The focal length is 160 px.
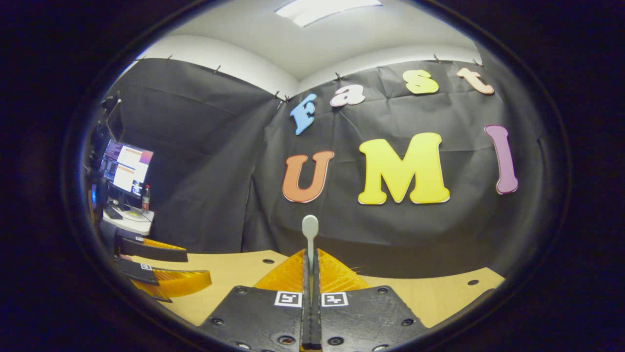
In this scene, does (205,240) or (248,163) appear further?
(248,163)

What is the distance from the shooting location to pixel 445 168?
39.5cm

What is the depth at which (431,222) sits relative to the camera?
38.3 centimetres

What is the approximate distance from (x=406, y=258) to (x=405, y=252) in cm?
2.7

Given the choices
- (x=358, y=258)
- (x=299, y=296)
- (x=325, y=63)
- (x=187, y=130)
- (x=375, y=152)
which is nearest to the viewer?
(x=299, y=296)

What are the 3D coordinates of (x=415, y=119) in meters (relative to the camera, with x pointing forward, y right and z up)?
(0.524, 0.447, 0.308)

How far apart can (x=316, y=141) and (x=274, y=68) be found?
1.723 m

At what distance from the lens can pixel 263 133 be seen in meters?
1.207

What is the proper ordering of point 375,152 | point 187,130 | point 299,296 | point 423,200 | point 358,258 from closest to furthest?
point 299,296 → point 423,200 → point 358,258 → point 375,152 → point 187,130

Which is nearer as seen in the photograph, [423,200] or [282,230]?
[423,200]

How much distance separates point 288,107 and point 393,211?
4.119 feet

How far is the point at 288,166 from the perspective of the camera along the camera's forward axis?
2.963 feet

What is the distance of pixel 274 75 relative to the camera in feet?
4.992

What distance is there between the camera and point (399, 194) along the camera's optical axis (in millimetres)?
486

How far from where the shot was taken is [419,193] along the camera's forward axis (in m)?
0.441

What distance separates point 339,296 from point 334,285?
0.018 meters

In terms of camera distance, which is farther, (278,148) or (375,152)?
(278,148)

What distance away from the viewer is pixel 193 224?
28.90 inches

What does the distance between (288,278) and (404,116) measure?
0.763 metres

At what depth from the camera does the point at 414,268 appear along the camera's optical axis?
0.367 metres

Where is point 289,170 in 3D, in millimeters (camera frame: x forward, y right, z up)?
(883, -137, 64)

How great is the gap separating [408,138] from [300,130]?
69.0 centimetres

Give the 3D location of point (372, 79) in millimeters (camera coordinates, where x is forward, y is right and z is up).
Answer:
(731, 374, 723)
